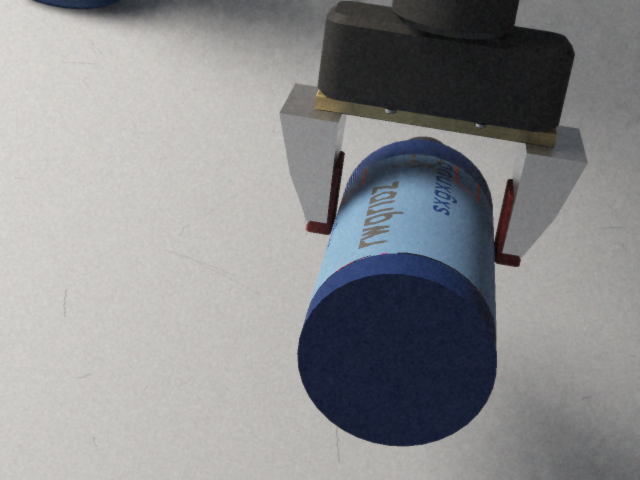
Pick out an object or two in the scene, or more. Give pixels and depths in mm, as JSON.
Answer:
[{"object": "bottle", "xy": [405, 299], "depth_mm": 348}]

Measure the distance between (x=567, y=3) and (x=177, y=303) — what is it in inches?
21.89

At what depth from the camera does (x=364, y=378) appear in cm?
36.2

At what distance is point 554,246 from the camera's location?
26.87 inches

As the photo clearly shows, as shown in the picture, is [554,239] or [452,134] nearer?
[554,239]

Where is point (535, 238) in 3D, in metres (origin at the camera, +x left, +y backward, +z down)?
(-0.083, -0.419, -0.001)

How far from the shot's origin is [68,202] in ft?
1.872

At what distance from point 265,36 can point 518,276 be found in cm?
24.9

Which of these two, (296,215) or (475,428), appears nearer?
(475,428)

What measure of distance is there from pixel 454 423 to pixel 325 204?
0.106m

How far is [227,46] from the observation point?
2.389ft

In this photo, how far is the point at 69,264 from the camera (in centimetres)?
53.9

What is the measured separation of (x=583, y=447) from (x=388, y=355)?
0.244 m

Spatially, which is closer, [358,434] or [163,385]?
[358,434]

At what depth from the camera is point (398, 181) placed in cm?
41.8

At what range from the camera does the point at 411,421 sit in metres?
0.366

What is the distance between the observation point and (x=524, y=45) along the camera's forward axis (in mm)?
389

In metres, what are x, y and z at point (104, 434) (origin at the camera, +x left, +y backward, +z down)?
(0.094, -0.473, 0.085)
